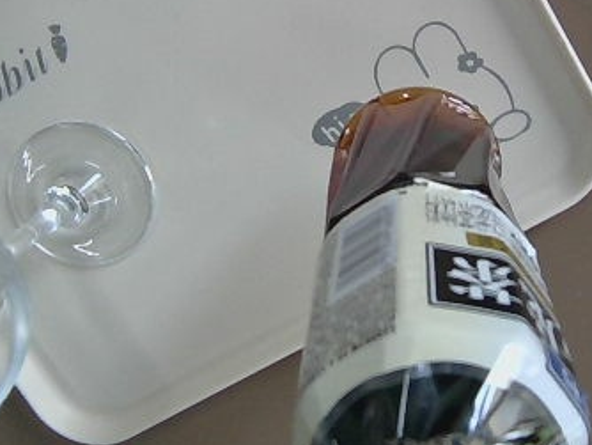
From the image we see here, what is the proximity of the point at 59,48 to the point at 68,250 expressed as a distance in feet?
0.32

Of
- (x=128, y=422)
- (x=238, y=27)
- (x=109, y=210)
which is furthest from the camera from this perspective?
(x=128, y=422)

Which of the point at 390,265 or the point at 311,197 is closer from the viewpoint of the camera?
the point at 390,265

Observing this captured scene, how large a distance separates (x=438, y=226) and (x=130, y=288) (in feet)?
0.81

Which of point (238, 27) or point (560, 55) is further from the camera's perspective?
point (238, 27)

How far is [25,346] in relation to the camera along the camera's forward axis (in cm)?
26.7

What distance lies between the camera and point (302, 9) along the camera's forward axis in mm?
351

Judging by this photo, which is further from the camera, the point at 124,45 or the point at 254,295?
the point at 254,295

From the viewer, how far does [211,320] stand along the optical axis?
406 mm

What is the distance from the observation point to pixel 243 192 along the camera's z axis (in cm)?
38.3

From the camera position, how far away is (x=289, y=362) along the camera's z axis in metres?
0.41

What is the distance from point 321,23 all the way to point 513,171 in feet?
0.35

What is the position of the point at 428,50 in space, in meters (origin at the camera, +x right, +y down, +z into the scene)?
(0.057, -0.074, 0.347)

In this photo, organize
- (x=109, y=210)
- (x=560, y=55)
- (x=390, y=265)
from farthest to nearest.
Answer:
(x=109, y=210), (x=560, y=55), (x=390, y=265)

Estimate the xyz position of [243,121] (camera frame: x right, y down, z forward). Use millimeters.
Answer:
(-24, -46, 372)

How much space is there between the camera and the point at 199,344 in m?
0.41

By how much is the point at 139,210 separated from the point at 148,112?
0.05 meters

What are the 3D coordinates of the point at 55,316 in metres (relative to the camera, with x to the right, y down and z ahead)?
(-0.117, 0.045, 0.420)

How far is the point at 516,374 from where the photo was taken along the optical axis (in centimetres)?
15.2

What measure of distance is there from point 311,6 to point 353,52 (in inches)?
1.07

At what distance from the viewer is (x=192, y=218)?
1.284 feet

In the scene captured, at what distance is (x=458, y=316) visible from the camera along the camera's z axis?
6.33 inches
